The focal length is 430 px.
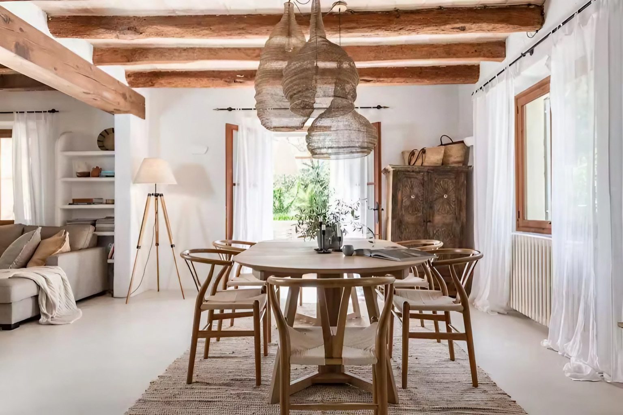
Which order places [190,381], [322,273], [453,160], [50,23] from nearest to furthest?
1. [322,273]
2. [190,381]
3. [50,23]
4. [453,160]

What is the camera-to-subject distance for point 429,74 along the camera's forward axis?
198 inches

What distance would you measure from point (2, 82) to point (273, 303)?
5545mm

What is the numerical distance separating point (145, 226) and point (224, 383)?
10.5 ft

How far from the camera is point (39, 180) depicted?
5.48m

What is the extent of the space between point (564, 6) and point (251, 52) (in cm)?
277

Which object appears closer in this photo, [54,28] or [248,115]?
[54,28]

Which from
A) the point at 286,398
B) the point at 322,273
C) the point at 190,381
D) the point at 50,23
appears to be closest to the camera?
the point at 286,398

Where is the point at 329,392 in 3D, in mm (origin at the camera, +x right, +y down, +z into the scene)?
(99, 1018, 2379)

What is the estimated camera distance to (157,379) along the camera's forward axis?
103 inches

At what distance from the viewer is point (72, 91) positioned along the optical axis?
416 centimetres

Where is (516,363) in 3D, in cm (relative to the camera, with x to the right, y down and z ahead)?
(138, 104, 290)

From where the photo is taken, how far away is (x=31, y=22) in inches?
136

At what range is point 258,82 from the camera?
2.73 metres

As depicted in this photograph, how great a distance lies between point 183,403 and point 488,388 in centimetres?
170

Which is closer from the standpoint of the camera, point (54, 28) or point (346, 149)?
point (346, 149)

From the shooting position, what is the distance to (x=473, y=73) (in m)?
4.97

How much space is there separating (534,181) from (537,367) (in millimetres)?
2056

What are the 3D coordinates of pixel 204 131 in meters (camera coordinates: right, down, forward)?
(-1.40, -0.99, 5.66)

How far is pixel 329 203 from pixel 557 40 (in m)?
3.24

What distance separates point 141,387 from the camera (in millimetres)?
2516

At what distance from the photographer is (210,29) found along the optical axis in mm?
3750

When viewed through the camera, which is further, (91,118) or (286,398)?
(91,118)
